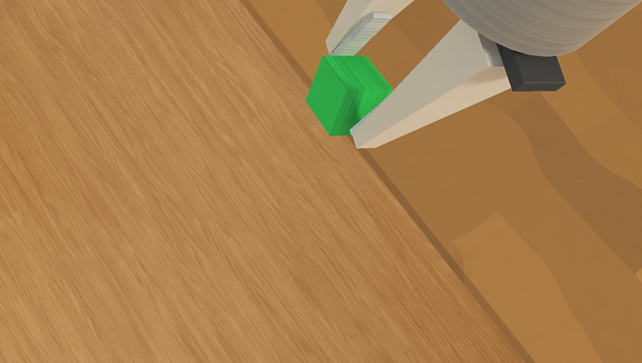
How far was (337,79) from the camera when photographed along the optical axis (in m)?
0.426

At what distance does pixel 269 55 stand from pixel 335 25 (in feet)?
4.063

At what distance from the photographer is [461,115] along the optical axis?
0.738m

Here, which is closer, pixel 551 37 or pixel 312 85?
pixel 551 37

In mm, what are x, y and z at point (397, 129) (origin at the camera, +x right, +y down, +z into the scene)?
(28, -19, 410)

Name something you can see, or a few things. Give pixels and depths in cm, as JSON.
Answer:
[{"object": "cube", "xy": [345, 91], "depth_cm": 42.2}]

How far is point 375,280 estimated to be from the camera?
1517 mm

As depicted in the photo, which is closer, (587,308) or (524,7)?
(524,7)

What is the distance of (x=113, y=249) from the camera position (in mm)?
1601

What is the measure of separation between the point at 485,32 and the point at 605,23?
3.6 cm

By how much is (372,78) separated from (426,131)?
30.9cm

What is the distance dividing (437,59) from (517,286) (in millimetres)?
347

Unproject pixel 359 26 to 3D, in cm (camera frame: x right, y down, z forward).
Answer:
(1.5, -5.9, 42.3)

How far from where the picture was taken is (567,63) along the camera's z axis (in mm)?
738

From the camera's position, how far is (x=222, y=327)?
1.532 meters

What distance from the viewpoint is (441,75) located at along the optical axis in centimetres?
37.1

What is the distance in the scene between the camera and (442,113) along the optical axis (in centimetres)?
39.7

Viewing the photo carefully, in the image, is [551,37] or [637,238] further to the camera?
[637,238]
